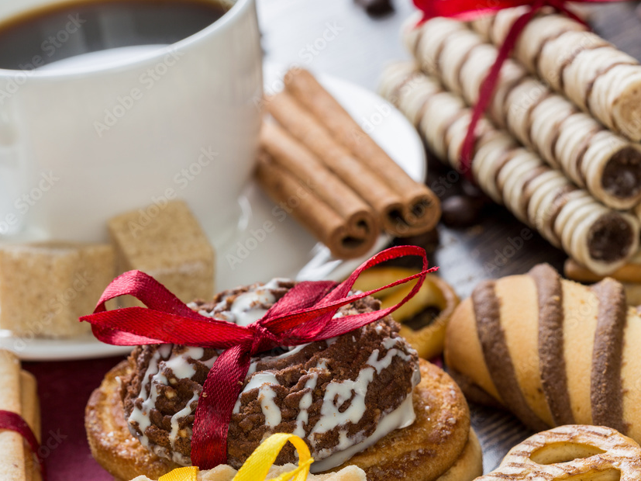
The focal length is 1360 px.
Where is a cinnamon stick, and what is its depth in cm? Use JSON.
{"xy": [370, 155], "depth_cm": 36.2}
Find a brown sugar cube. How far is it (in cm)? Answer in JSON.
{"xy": [51, 285], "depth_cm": 32.6}
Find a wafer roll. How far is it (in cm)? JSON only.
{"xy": [515, 174], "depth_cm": 35.4}
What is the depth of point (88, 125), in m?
0.319
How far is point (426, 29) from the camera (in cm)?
39.4
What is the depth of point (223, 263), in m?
0.349
